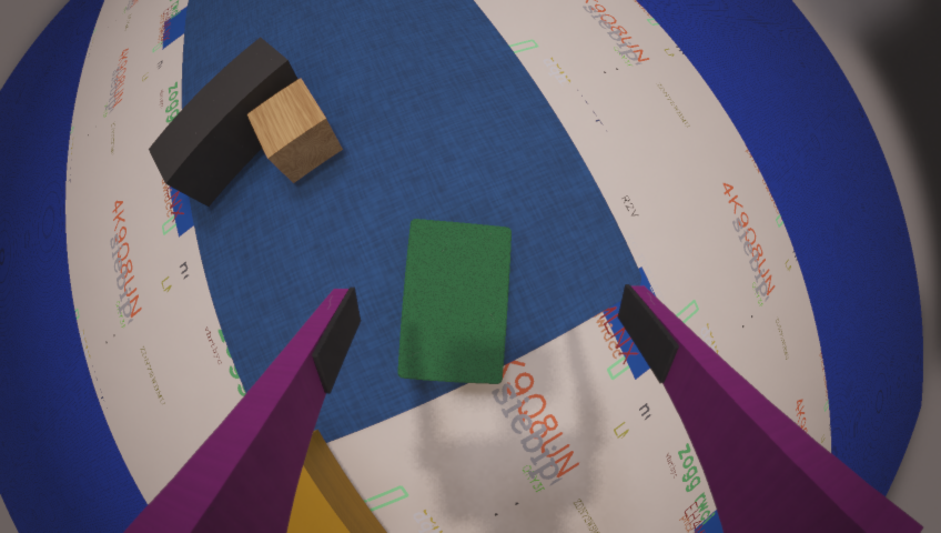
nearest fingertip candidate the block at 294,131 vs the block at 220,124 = The block at 294,131.
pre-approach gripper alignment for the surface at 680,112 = Right 221 millimeters / up 87 millimeters.
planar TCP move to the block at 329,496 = Left 101 millimeters / down 149 millimeters.
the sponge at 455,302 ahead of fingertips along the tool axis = 84 millimeters.
